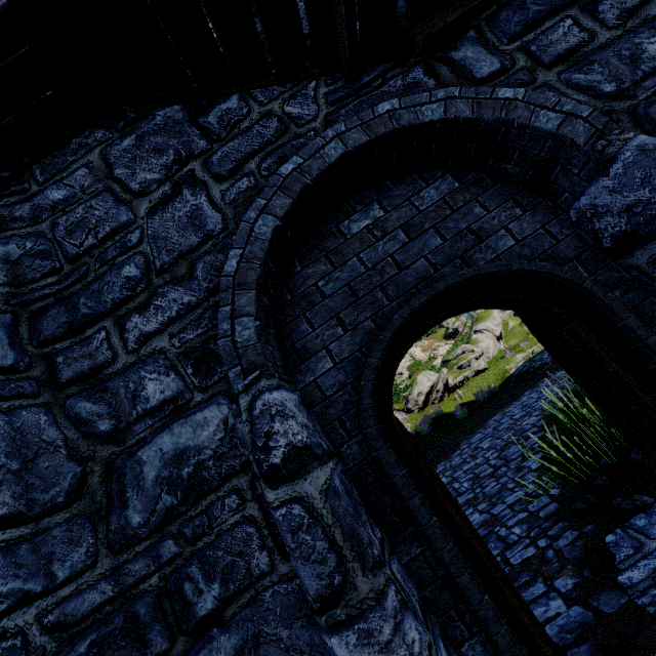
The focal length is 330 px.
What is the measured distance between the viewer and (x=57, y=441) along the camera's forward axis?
2.32 metres

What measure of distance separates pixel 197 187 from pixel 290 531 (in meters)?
2.80

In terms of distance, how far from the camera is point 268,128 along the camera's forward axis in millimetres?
2959

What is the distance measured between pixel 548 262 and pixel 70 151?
459cm

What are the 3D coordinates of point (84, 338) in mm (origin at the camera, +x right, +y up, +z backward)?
(-2016, -89, -2717)

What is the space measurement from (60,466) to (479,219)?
12.4 ft

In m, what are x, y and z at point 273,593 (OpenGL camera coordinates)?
(-0.34, -1.66, -2.04)

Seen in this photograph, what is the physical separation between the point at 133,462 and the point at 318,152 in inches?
110

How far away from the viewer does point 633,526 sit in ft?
11.0

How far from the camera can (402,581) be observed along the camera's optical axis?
209 centimetres

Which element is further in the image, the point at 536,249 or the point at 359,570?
the point at 536,249

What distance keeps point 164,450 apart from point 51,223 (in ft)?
8.01

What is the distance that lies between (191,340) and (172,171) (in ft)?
5.37

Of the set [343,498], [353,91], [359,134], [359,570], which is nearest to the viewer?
[359,570]

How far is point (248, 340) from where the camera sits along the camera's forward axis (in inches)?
94.4

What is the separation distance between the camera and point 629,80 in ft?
8.27

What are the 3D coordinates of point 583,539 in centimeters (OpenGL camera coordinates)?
(282, -233, -361)

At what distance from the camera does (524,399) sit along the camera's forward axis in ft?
35.8

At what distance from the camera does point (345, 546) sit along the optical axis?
184 centimetres

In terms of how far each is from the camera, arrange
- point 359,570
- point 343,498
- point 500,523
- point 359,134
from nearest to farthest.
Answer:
point 359,570 → point 343,498 → point 359,134 → point 500,523

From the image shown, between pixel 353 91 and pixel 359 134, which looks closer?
pixel 359 134

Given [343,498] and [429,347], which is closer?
[343,498]

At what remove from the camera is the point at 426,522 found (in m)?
2.33
